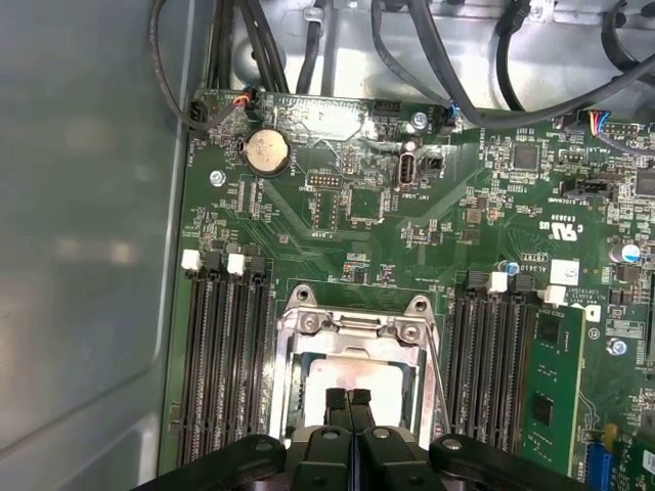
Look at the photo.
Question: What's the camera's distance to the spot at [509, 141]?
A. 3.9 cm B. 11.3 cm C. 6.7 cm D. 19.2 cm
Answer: D

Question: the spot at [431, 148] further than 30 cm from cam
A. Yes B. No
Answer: B

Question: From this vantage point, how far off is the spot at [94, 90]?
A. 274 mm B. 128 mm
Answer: B

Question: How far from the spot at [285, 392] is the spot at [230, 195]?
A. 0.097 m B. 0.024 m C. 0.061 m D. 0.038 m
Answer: A

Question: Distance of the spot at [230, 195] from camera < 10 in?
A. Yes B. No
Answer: A

